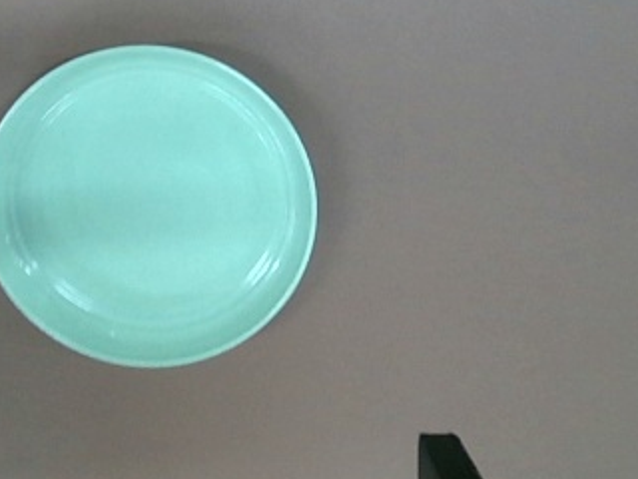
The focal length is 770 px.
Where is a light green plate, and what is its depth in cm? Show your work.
Location: (150, 194)
Endpoints: (147, 46), (147, 366)
Size in the image = 366 - 46 = 320 px
True size: about 19.4 cm
Depth = focal length * true size / size in the image = 770 * 19.4 / 320 = 46.7 cm
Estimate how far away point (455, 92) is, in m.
0.46
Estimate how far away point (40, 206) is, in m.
0.47
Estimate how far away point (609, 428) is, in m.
0.52
